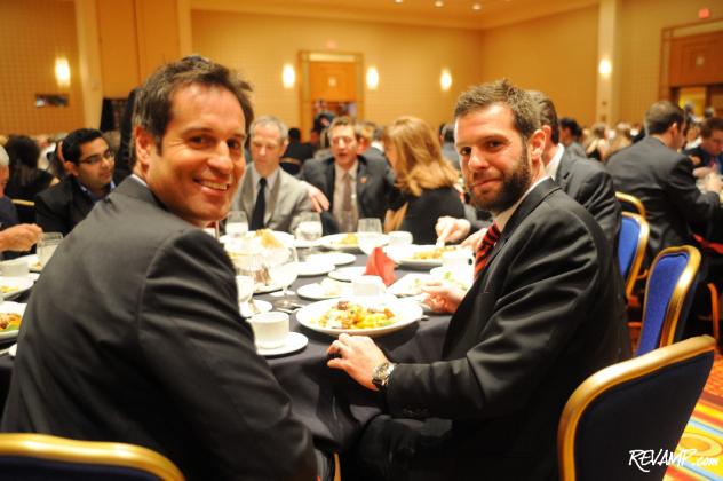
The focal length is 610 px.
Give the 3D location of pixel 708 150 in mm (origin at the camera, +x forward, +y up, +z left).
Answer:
(6559, 958, -3703)

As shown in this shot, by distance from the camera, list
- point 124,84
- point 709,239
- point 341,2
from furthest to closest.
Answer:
point 341,2 > point 124,84 > point 709,239

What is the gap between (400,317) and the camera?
1.83 metres

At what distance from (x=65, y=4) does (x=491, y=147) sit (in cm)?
1214

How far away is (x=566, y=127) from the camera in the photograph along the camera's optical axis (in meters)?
7.76

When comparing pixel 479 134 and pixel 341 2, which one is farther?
pixel 341 2

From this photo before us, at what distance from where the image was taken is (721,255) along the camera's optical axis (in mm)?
4383

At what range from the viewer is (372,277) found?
6.65ft

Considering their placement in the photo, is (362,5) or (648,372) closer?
(648,372)

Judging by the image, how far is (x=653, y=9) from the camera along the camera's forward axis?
11406 millimetres

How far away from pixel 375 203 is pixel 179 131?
3.51 m

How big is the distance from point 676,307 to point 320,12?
12.4m

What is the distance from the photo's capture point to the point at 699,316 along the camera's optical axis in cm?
448

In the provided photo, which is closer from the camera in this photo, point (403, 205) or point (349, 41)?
point (403, 205)

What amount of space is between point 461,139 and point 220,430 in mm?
1086

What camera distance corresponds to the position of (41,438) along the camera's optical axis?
83cm

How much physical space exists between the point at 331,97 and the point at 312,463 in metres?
12.9

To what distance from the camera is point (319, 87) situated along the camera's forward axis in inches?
523

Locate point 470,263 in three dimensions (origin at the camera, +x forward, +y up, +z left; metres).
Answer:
(2.51, -0.10, -0.45)

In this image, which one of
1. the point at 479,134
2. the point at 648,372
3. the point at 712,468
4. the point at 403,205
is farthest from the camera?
the point at 403,205

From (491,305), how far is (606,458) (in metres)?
0.42

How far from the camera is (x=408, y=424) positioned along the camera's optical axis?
1.73m

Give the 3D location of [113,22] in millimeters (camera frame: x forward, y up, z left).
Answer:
(10266, 3638, 4135)
